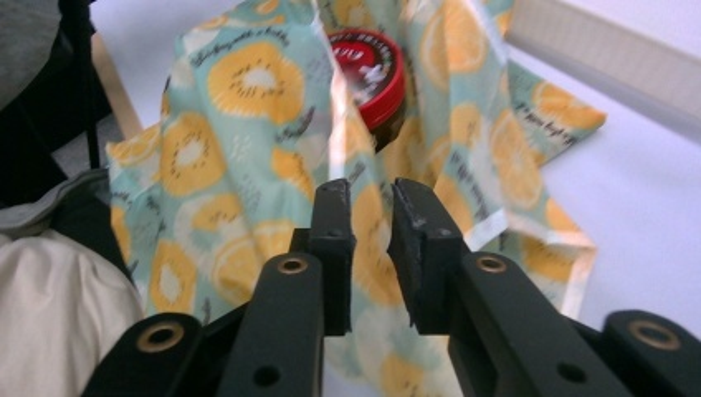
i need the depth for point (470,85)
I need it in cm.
16.3 cm
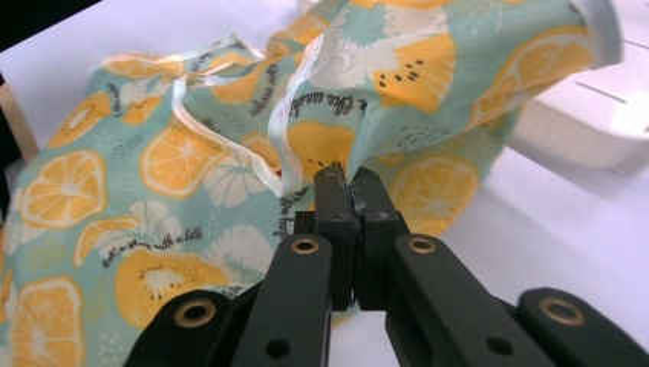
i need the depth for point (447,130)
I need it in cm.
11.0 cm
